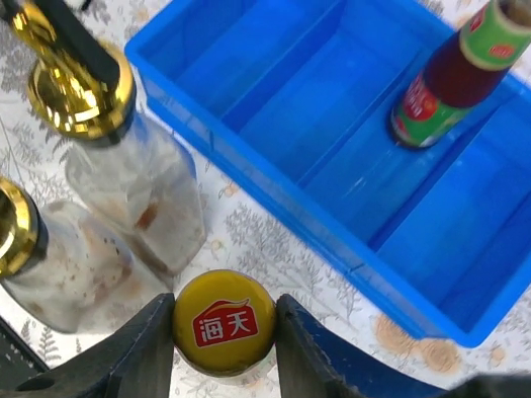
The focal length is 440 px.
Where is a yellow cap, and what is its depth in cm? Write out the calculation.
Location: (224, 321)
Edge pixels: (224, 270), (224, 376)
Span in pixels = 376 − 270 = 106 px
Real span ≈ 3.2 cm
Distance = focal length × real span / span in pixels = 440 × 3.2 / 106 = 13.3 cm
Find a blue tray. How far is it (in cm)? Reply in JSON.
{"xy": [277, 76], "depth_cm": 39.1}
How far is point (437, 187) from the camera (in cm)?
40.8
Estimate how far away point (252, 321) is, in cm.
13.2
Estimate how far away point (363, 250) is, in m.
0.313
